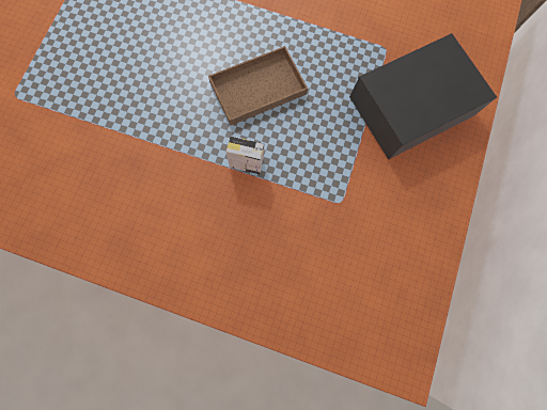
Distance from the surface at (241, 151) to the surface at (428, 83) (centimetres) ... 28.8
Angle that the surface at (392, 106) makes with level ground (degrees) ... 0
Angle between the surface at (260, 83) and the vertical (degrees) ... 90
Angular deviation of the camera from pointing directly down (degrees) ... 13
